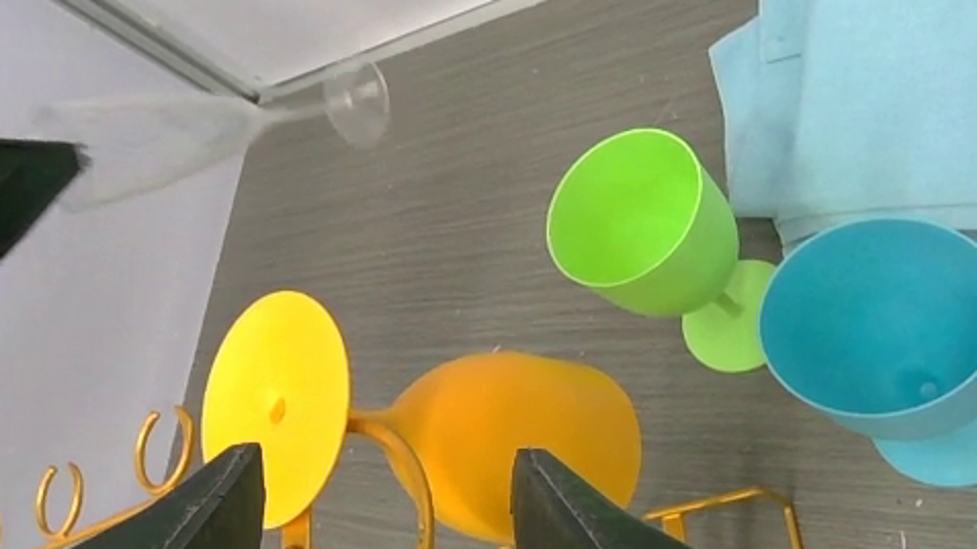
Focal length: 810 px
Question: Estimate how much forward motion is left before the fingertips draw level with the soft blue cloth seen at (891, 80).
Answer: 31.7 centimeters

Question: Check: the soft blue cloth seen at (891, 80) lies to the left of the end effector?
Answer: Nope

